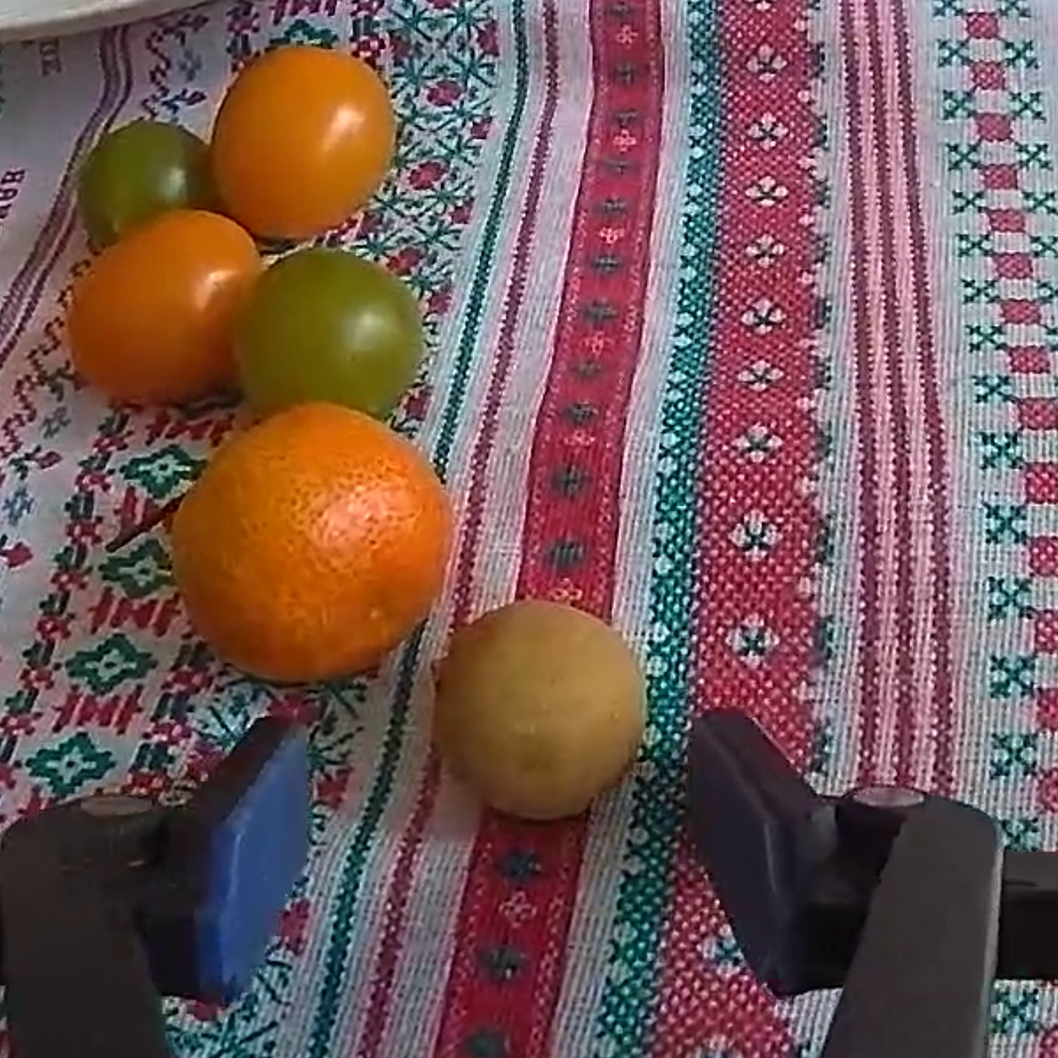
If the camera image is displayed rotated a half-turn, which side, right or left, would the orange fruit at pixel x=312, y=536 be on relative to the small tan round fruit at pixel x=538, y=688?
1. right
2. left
1
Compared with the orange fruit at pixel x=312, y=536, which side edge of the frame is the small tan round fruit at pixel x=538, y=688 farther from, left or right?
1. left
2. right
1
